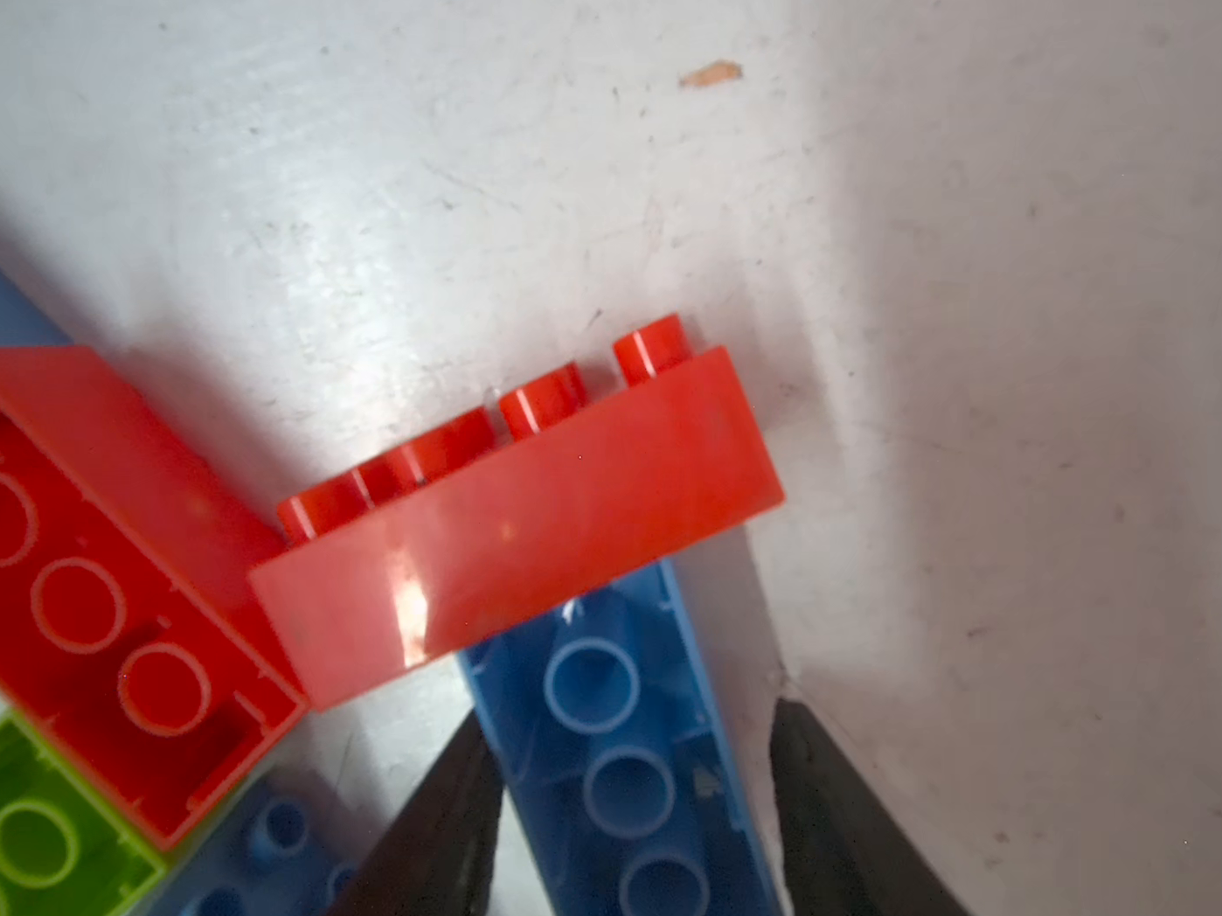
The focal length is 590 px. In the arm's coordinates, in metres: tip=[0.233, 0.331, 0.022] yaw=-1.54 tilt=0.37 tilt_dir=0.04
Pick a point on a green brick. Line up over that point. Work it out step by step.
Green brick: pixel (6, 850)
Going straight down, the gripper lands at: (623, 736)
Offset right in the picture ~ -0.093 m
Offset up in the picture ~ -0.012 m
Picture right, in the arm's axes = (cos(yaw), sin(yaw)) = (cos(-1.54), sin(-1.54)) = (0.031, -1.000)
Picture up, in the arm's axes = (-sin(yaw), cos(yaw)) = (1.000, 0.031)
Move = offset right * picture right + offset up * picture up = -0.093 * (0.031, -1.000) + (-0.012) * (1.000, 0.031) = (-0.015, 0.093) m
New position = tip + move = (0.233, 0.331) + (-0.015, 0.093) = (0.218, 0.424) m
Length of the move = sqrt((-0.015)**2 + 0.093**2) = 0.094 m
Lined up before the move (within 0.02 m)? 0.094 >= 0.02, so no
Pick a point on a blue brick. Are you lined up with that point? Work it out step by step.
Blue brick: pixel (588, 683)
Going straight down, the gripper lands at: (623, 736)
Offset right in the picture ~ -0.006 m
Offset up in the picture ~ 0.013 m
Picture right, in the arm's axes = (cos(yaw), sin(yaw)) = (cos(-1.54), sin(-1.54)) = (0.031, -1.000)
Picture up, in the arm's axes = (-sin(yaw), cos(yaw)) = (1.000, 0.031)
Move = offset right * picture right + offset up * picture up = -0.006 * (0.031, -1.000) + 0.013 * (1.000, 0.031) = (0.013, 0.006) m
New position = tip + move = (0.233, 0.331) + (0.013, 0.006) = (0.246, 0.337) m
Length of the move = sqrt(0.013**2 + 0.006**2) = 0.014 m
Lined up (within 0.02 m)? 0.014 < 0.02, so yes
